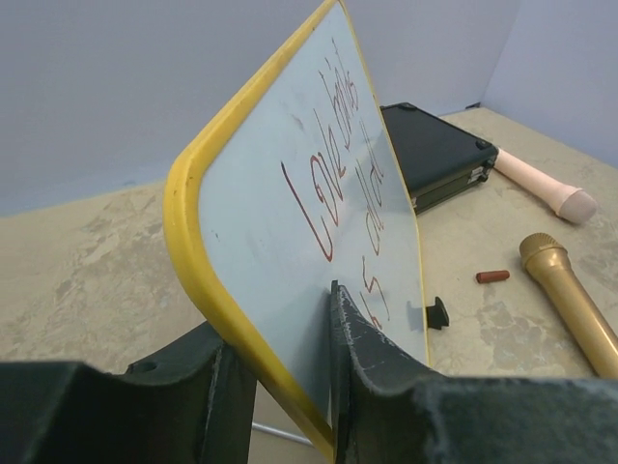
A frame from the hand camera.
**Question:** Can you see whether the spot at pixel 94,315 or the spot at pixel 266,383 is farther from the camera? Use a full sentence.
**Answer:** Ranking the spot at pixel 94,315 and the spot at pixel 266,383 by depth, the farther comes out as the spot at pixel 94,315.

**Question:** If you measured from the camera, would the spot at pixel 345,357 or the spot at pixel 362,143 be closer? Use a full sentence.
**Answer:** The nearer to the camera, of the spot at pixel 345,357 and the spot at pixel 362,143, is the spot at pixel 345,357.

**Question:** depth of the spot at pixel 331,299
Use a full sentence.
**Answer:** The distance from the camera to the spot at pixel 331,299 comes out to 14cm.

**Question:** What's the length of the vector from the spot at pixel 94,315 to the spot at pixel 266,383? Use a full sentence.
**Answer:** The estimated distance from the spot at pixel 266,383 to the spot at pixel 94,315 is 31cm.

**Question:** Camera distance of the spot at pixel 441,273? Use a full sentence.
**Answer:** The image puts the spot at pixel 441,273 at a depth of 45cm.

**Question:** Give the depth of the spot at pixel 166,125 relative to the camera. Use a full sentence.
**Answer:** The spot at pixel 166,125 lies at roughly 51cm from the camera.

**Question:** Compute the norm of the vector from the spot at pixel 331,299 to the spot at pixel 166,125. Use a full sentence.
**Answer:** Measured in 3D, the distance from the spot at pixel 331,299 to the spot at pixel 166,125 is 46cm.

